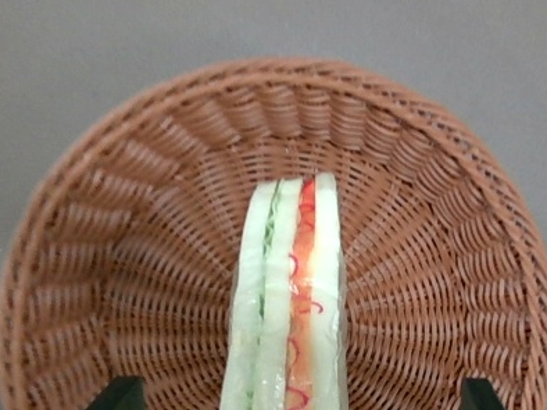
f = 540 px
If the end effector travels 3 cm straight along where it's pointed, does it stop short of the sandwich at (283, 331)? yes
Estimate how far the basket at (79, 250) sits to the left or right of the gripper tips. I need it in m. 0.136 m left
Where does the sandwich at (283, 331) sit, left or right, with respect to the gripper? left
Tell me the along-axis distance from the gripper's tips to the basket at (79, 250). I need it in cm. 14.0 cm
